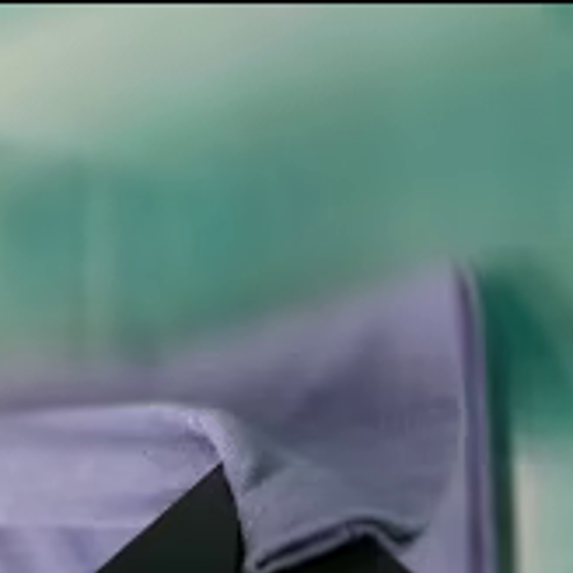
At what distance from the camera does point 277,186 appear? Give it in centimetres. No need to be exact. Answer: Somewhere near 30 cm.
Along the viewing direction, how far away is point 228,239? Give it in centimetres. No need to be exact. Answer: Point 228,239 sits about 31 cm away.
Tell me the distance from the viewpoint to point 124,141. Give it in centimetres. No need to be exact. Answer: The camera is 34 cm from point 124,141.
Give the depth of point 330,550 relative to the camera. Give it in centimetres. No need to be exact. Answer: Estimated at 12 cm.
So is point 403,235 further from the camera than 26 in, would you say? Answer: No.
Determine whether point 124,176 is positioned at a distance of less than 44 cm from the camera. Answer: Yes.
